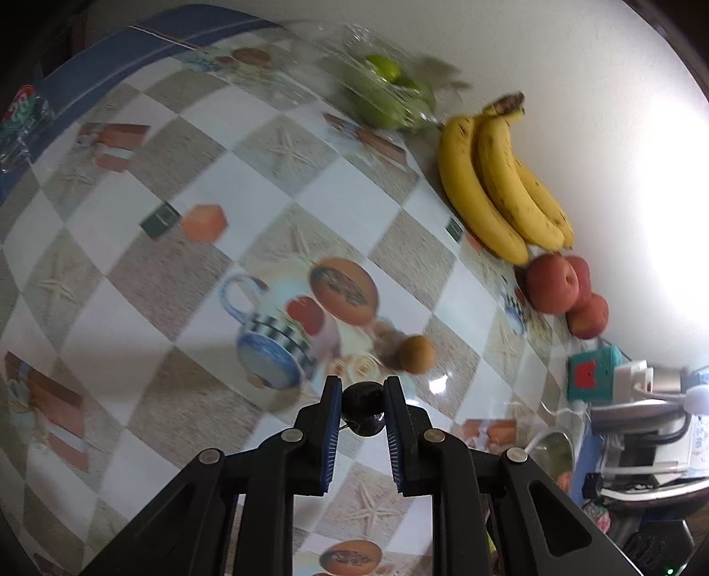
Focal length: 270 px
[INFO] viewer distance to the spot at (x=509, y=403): 23.5cm
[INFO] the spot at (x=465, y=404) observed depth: 20.7cm
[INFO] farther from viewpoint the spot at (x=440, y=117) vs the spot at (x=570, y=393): the spot at (x=570, y=393)
